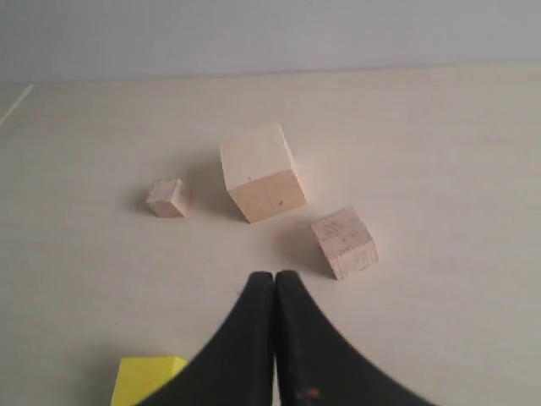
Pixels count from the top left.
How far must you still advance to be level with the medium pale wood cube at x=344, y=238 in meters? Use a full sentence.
Projected onto the approach axis, the distance from the fingertips to the medium pale wood cube at x=344, y=238 comes to 0.277 m.
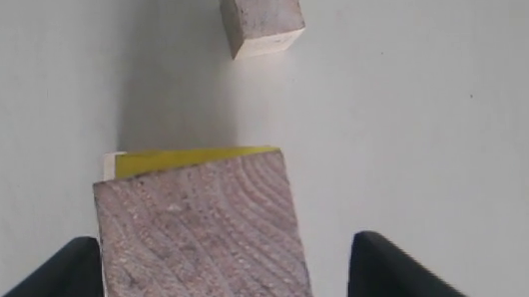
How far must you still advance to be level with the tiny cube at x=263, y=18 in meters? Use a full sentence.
Projected onto the approach axis, the distance from the fingertips to the tiny cube at x=263, y=18 comes to 0.198 m.
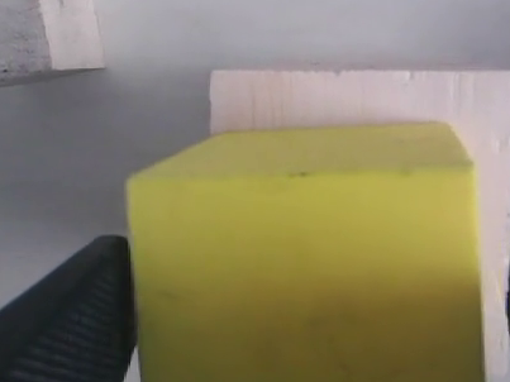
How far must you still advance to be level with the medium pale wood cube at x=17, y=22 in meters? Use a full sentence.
Projected onto the approach axis, the distance from the fingertips to the medium pale wood cube at x=17, y=22 comes to 0.112 m.
